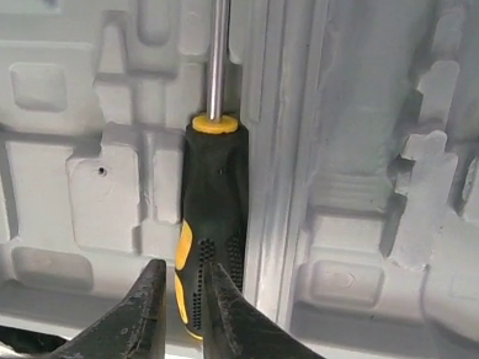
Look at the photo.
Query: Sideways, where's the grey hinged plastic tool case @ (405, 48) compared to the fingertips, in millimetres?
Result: 65 millimetres to the right to line up with the grey hinged plastic tool case @ (405, 48).
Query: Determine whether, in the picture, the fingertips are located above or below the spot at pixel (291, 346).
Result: The fingertips appear above the spot at pixel (291, 346) in the picture.
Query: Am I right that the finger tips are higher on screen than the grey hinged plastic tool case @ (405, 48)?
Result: No.
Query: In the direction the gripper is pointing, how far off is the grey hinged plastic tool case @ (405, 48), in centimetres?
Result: The grey hinged plastic tool case @ (405, 48): 4.4 centimetres.
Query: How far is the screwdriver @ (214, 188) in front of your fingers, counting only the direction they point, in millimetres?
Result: Around 22 millimetres forward.
